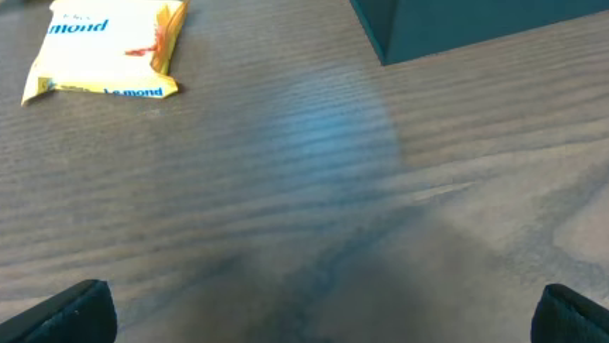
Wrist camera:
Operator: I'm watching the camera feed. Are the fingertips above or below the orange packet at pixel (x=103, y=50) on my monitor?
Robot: below
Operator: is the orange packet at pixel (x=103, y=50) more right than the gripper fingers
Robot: no
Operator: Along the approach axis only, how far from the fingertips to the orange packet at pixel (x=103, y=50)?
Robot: 14.2 centimeters
